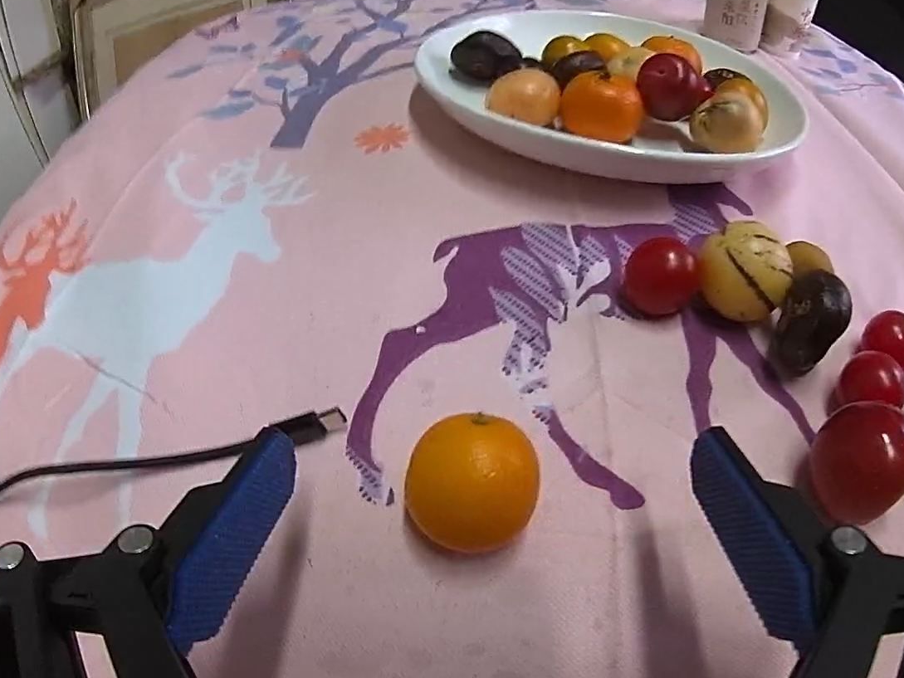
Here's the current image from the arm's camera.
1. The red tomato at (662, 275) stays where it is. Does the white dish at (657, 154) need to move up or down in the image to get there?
down
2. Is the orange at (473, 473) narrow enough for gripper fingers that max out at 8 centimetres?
yes
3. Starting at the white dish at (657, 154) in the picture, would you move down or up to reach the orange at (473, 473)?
down
